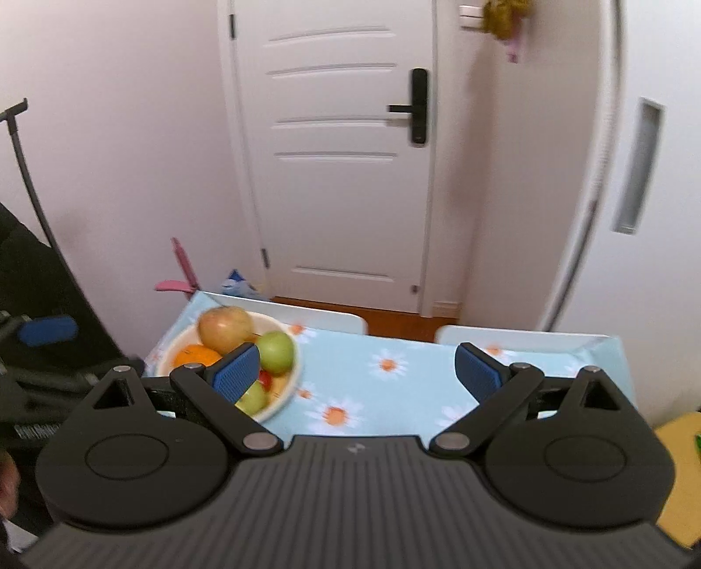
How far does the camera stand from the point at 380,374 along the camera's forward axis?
410mm

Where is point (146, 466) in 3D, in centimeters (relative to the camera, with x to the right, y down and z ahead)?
(-3.8, 3.6, 4.2)

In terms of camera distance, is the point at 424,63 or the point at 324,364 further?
the point at 424,63

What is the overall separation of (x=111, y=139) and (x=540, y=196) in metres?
1.04

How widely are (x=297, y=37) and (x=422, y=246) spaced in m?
0.98

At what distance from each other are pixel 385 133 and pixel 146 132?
0.82 meters

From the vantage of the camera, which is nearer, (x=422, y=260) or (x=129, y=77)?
(x=129, y=77)

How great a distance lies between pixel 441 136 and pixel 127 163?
40.85 inches

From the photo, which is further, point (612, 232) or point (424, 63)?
point (424, 63)

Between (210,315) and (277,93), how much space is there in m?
1.04

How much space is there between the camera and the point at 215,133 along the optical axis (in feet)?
3.71

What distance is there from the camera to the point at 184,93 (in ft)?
2.95

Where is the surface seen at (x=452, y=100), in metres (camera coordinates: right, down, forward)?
(0.339, -0.589, 0.992)

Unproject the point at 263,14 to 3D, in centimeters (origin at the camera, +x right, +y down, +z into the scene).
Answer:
(-34.2, -95.7, 91.5)

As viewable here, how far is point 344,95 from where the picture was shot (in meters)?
1.07

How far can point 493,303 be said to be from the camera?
2.793 feet

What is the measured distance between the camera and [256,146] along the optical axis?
4.092ft

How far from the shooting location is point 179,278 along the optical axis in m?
1.05

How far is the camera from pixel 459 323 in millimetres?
1481

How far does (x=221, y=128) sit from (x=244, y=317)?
1.08 meters

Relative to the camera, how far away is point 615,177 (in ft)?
1.06

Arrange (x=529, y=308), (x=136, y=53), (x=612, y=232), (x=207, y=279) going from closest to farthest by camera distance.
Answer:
(x=612, y=232), (x=529, y=308), (x=136, y=53), (x=207, y=279)

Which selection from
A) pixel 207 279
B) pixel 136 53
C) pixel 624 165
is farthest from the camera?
pixel 207 279
